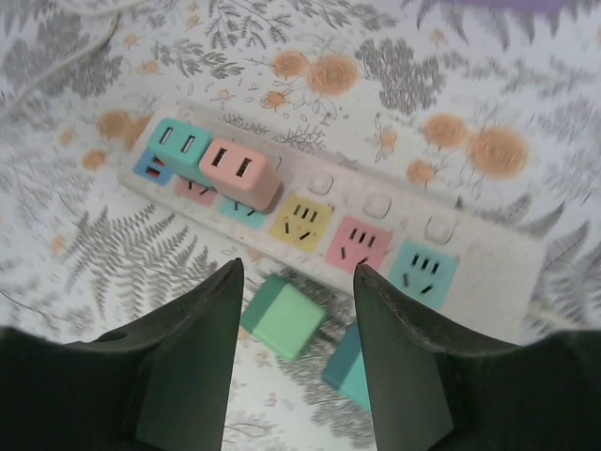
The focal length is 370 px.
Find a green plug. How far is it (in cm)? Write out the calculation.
Location: (282, 319)
Opposite edges: (254, 296), (310, 339)
Size in the image = sqrt((310 - 254)**2 + (339 - 296)**2) = 71 px
True size ~ 4.6 cm
Distance from the camera = focal length * true size / size in the image = 370 * 4.6 / 71 = 24.0 cm
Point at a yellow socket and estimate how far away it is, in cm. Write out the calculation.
Location: (300, 221)
Opposite edges: (291, 245), (311, 199)
Size in the image = sqrt((311 - 291)**2 + (245 - 199)**2) = 50 px
True size ~ 3.4 cm
Distance from the camera = focal length * true size / size in the image = 370 * 3.4 / 50 = 25.2 cm
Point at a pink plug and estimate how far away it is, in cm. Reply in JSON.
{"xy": [239, 169], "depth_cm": 22.0}
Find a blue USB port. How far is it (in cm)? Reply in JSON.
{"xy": [150, 167], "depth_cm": 28.6}
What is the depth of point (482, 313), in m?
0.21
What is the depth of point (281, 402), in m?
0.25
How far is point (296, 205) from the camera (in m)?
0.25
